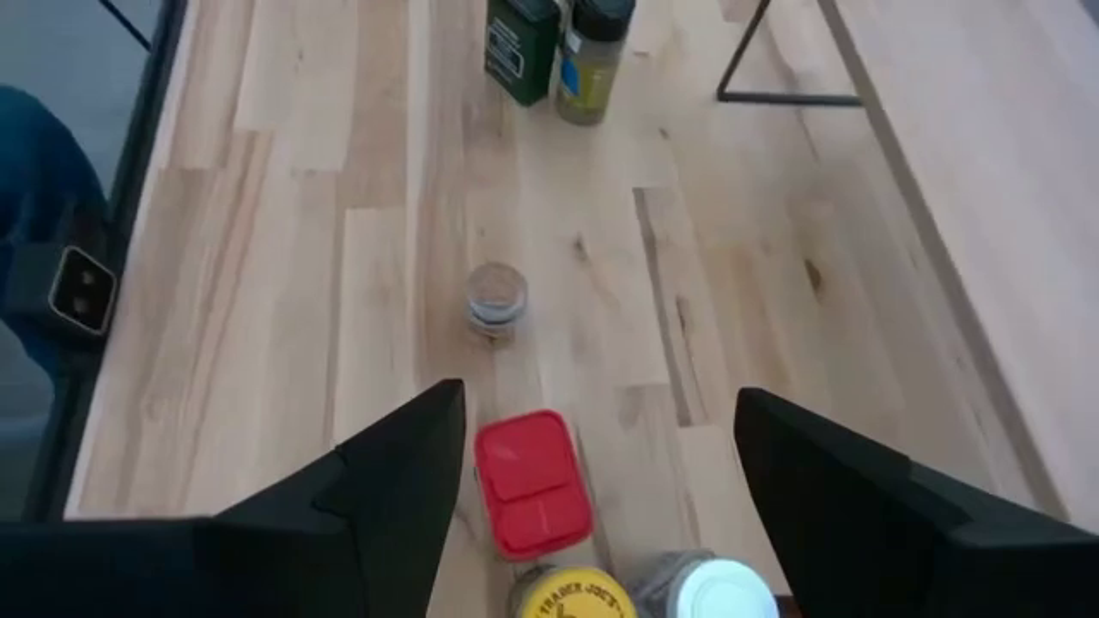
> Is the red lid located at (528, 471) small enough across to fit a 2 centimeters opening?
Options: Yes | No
No
